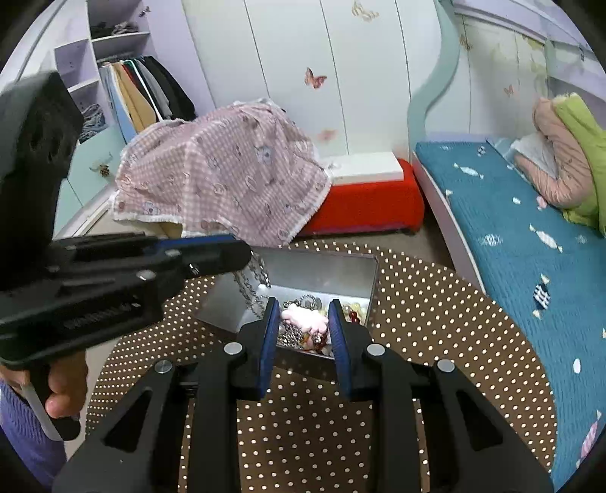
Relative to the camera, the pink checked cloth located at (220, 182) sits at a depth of 0.720 meters.
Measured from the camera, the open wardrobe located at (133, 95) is 0.709 meters away.
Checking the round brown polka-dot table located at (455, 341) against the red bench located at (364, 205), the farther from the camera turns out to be the red bench.
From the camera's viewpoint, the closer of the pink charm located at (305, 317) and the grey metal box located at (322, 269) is the pink charm.
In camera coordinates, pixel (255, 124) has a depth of 0.901 meters.
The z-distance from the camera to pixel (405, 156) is 1.259 meters.
